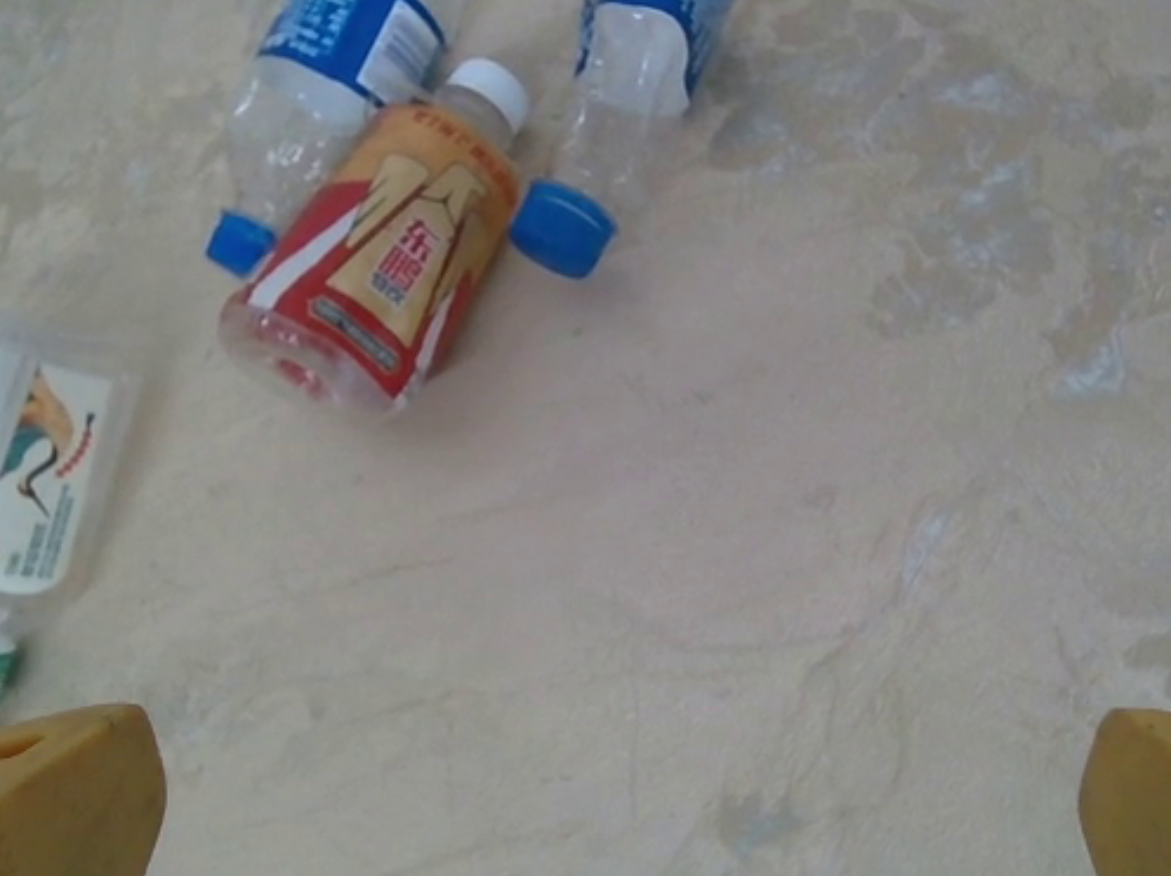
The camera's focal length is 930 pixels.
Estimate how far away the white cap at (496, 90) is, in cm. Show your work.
Real size ≈ 2.8 cm
Edges: (461, 64), (527, 114)
Apparent size = sqrt((527 - 461)^2 + (114 - 64)^2) = 83 px
Distance = focal length * real size / apparent size = 930 * 2.8 / 83 = 31.4 cm
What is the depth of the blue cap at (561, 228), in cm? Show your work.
Real size ≈ 2.8 cm
Edges: (522, 209), (602, 249)
Apparent size = sqrt((602 - 522)^2 + (249 - 209)^2) = 89 px
Distance = focal length * real size / apparent size = 930 * 2.8 / 89 = 29.3 cm
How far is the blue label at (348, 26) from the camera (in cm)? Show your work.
Real size ≈ 5.2 cm
Edges: (290, 2), (434, 62)
Apparent size = sqrt((434 - 290)^2 + (62 - 2)^2) = 156 px
Distance = focal length * real size / apparent size = 930 * 5.2 / 156 = 31.0 cm
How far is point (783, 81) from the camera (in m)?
0.323
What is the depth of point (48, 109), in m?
0.424
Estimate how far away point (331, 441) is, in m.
0.330
